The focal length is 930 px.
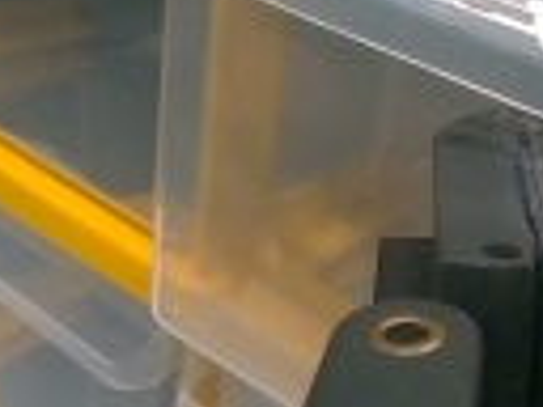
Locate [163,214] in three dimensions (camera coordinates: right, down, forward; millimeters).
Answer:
(-18, 2, 170)

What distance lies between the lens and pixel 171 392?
0.201 metres

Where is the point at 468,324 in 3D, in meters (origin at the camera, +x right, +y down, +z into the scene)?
(0.016, 0.010, 0.073)

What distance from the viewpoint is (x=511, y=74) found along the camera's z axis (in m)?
0.086

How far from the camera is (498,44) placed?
87 mm

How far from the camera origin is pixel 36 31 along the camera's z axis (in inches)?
7.89

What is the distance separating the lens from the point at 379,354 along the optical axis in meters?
0.072

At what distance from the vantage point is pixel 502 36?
0.283 ft

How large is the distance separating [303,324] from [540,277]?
3.13 inches

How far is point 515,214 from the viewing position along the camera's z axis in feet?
0.286

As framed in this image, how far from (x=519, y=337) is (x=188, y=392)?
0.121 meters

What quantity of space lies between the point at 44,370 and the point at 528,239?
174mm

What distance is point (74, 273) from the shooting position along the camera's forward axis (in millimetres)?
207

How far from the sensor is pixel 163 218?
17.1 centimetres

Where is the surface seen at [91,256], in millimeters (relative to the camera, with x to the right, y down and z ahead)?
(-35, 11, 196)
